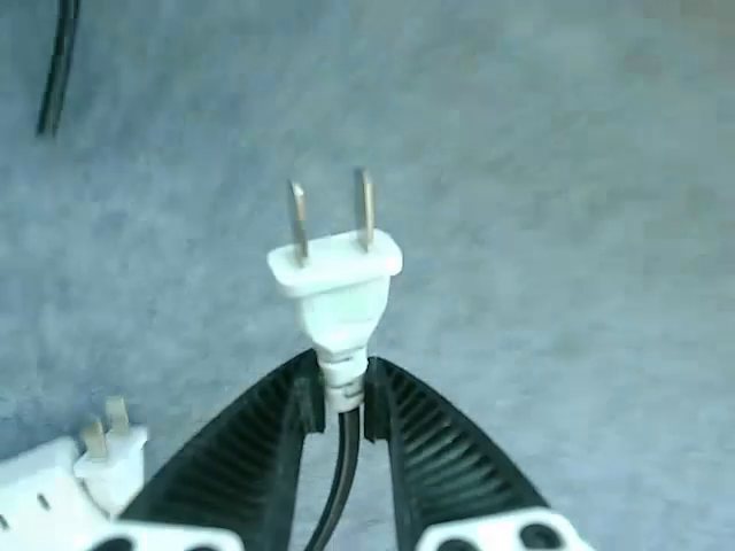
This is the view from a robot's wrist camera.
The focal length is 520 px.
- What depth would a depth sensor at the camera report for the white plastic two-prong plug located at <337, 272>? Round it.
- 11 centimetres.
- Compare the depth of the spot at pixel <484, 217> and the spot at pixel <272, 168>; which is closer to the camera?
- The spot at pixel <272, 168>.
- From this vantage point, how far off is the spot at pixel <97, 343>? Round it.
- 18 centimetres.
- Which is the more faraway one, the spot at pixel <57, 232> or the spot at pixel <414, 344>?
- The spot at pixel <414, 344>.
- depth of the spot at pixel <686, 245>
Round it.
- 27 centimetres.
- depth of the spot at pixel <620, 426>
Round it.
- 28 centimetres.
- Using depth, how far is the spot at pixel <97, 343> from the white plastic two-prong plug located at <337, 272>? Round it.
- 12 centimetres.
